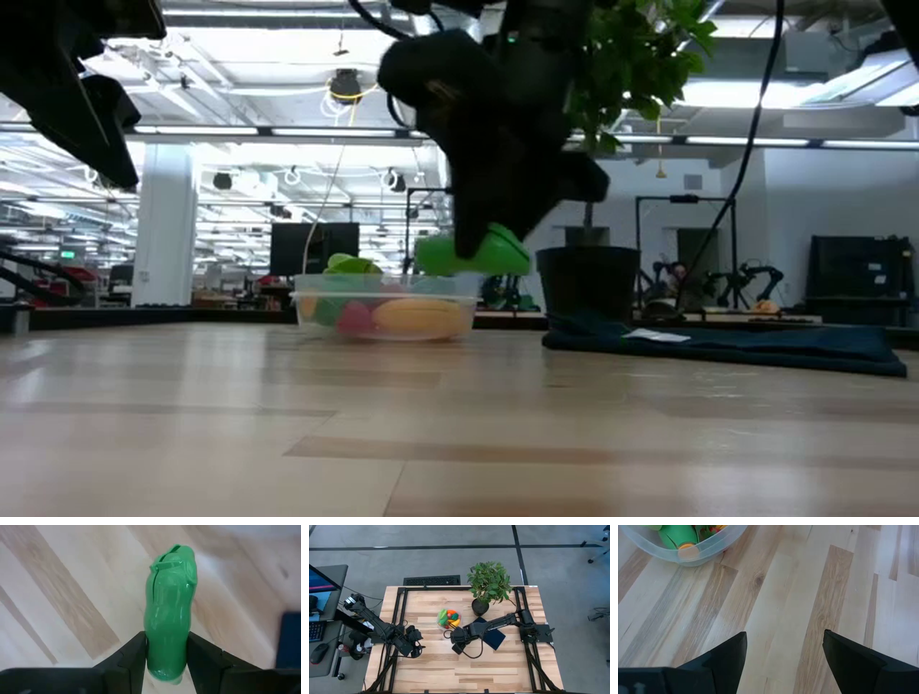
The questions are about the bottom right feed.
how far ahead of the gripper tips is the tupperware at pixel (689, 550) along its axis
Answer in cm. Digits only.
11.4
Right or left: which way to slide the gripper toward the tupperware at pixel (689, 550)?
left
